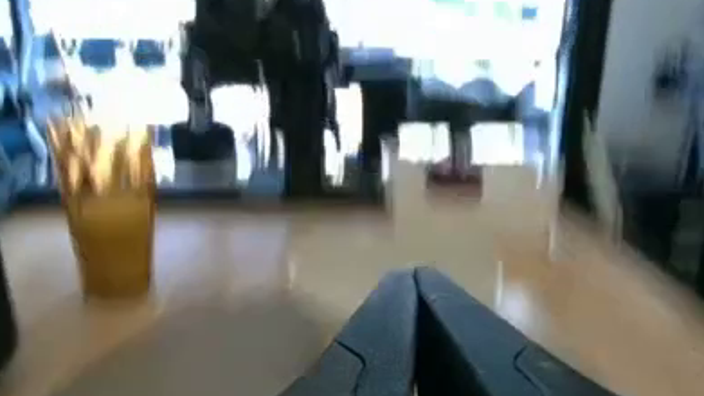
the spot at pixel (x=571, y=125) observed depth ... 76.4 cm.
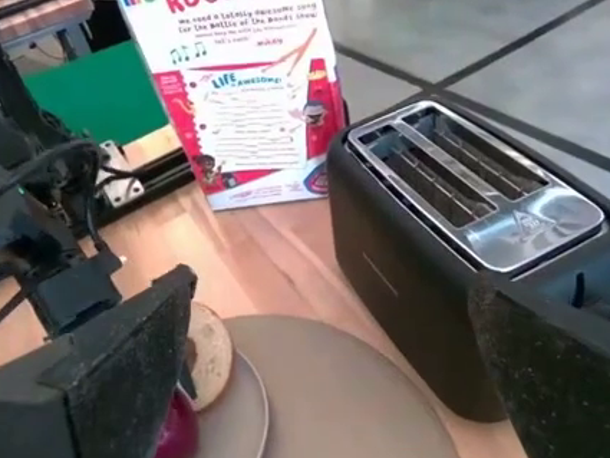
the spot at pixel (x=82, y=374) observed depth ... 6.2 cm.
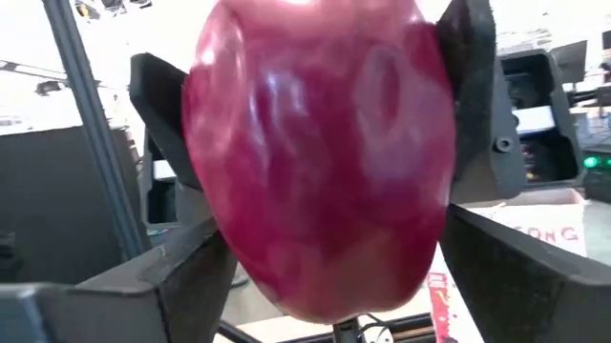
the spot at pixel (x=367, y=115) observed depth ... 6.1 cm.
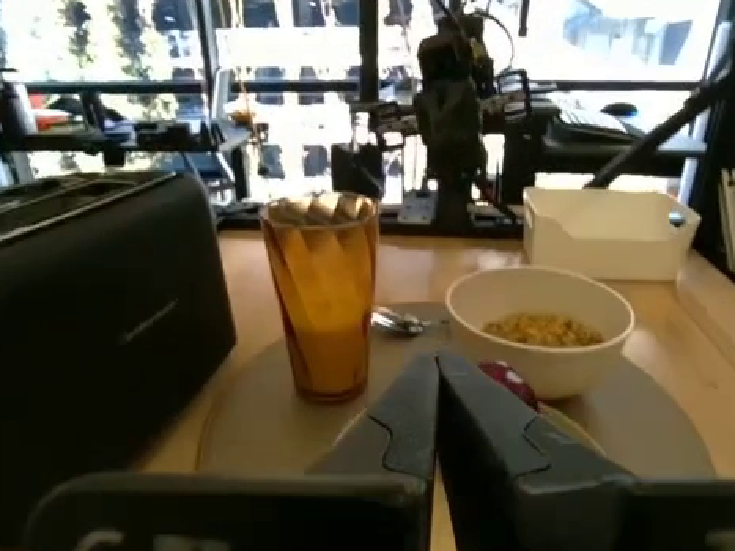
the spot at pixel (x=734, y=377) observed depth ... 44.1 cm.
